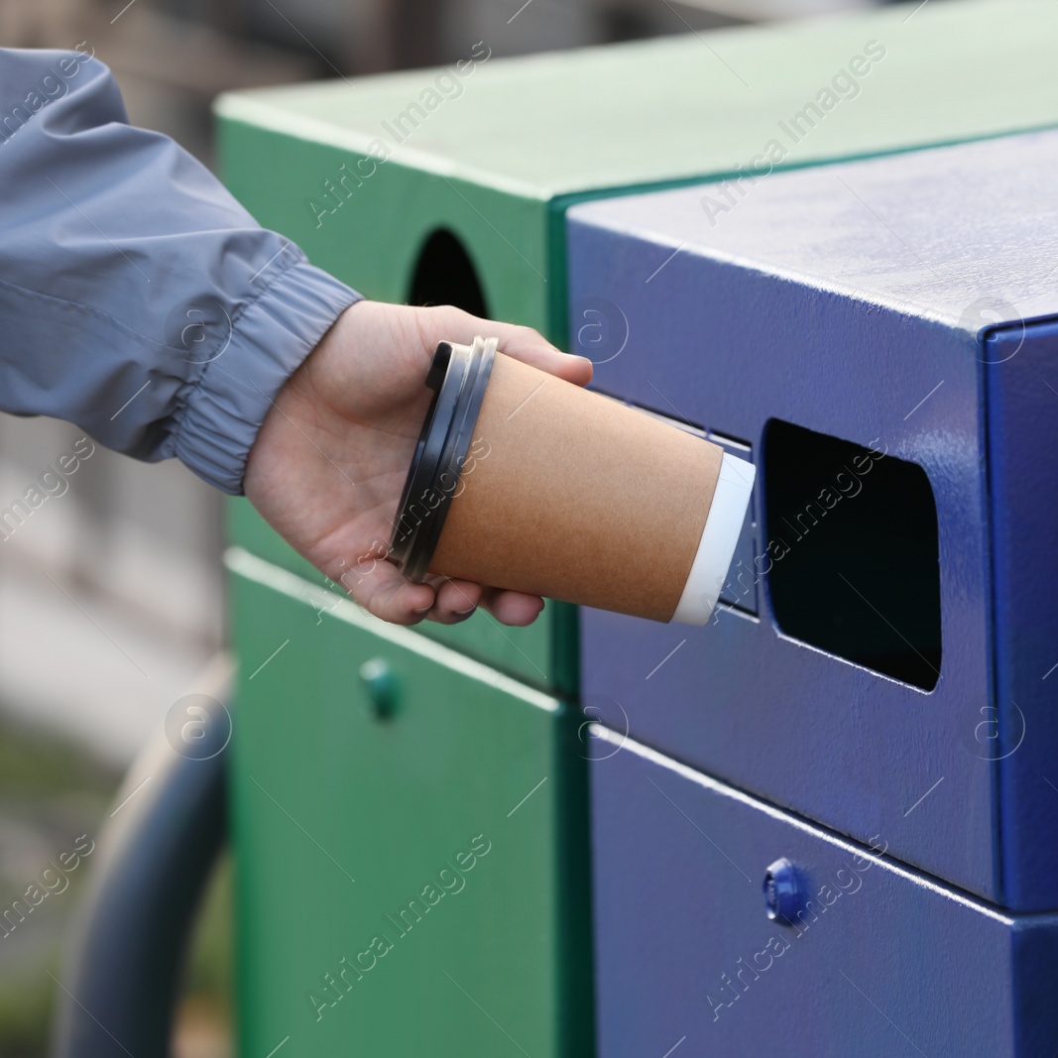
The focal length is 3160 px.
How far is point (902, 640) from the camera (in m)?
1.28
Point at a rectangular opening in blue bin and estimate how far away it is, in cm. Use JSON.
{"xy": [854, 552], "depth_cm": 126.5}
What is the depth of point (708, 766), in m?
1.22
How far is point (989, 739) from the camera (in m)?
1.08
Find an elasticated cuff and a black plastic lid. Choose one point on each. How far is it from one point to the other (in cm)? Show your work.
Elasticated cuff: at (256, 372), depth ≈ 120.7 cm
Black plastic lid: at (441, 449), depth ≈ 110.3 cm
Offset across the image ≈ 8.9 cm
Depth offset = 120.7 - 110.3 = 10.4 cm
Total distance = √(offset across the image² + depth offset²) = √(8.9² + 10.4²) = 13.7 cm
